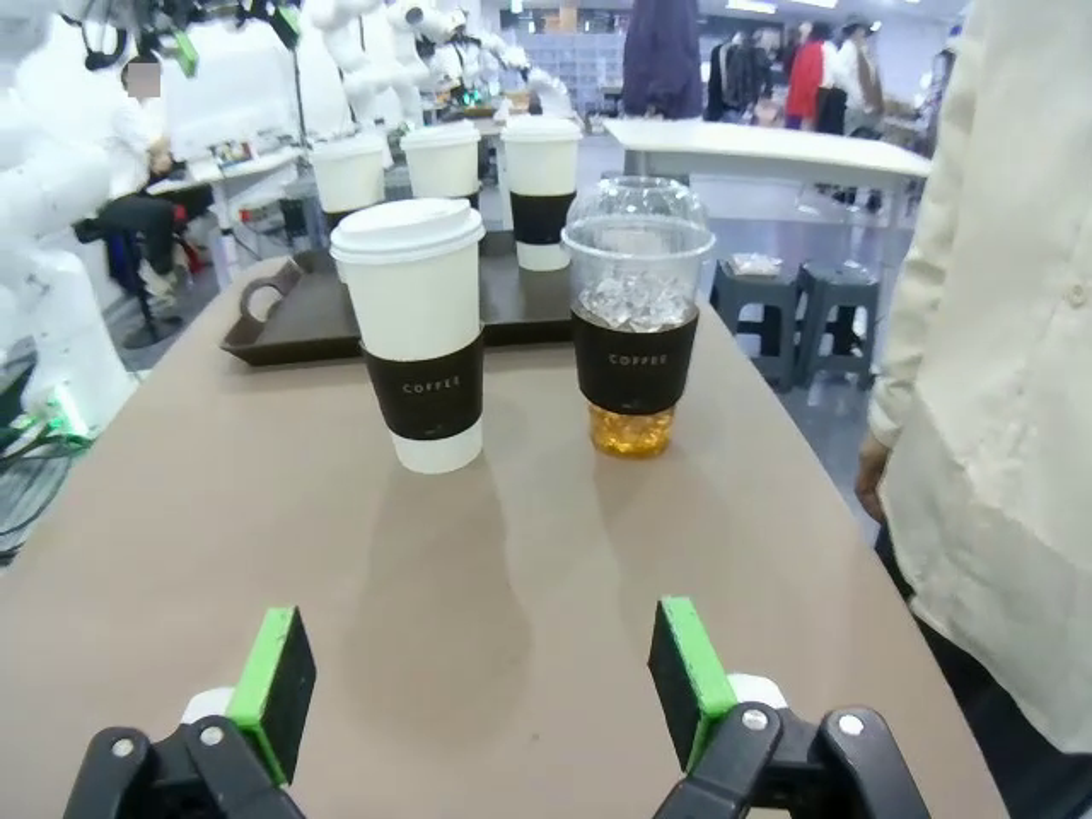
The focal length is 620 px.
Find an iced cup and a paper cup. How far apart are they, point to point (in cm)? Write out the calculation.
Iced cup: pixel (635, 314), depth ~ 35.0 cm
Paper cup: pixel (412, 333), depth ~ 34.1 cm
Difference in the image plane ~ 12.7 cm
Depth difference = 35.0 - 34.1 = 0.9 cm
Distance = sqrt(difference in the image plane**2 + depth difference**2) = sqrt(12.7**2 + 0.9**2) = 12.7 cm
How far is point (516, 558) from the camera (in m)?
0.341
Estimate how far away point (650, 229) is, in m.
0.327
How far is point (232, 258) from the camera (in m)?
2.250
